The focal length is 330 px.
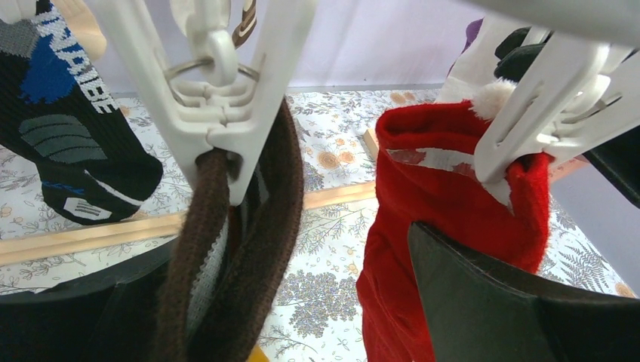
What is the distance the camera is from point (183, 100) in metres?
0.073

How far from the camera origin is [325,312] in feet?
1.417

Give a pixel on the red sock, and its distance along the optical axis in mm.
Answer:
(453,226), 123 mm

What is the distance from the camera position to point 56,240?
0.373m

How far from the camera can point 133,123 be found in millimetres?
511

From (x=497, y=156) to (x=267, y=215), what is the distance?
0.244ft

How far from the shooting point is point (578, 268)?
2.047 feet

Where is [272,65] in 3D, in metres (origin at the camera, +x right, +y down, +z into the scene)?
(-0.010, -0.025, 0.067)

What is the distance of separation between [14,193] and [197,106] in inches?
18.98

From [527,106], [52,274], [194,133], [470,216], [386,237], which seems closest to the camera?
[194,133]

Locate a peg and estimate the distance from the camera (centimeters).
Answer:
[220,127], 7.5 centimeters

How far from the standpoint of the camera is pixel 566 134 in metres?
0.101

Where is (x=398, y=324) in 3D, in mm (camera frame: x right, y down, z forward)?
(39, 71, 165)

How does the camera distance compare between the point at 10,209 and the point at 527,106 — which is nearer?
the point at 527,106

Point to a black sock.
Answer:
(69,143)

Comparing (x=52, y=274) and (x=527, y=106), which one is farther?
(x=52, y=274)

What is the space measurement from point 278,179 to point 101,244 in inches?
16.23

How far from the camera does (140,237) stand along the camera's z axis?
415 mm

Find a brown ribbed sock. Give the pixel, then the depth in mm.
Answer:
[256, 226], 84 mm

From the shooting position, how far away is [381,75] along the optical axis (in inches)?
30.25
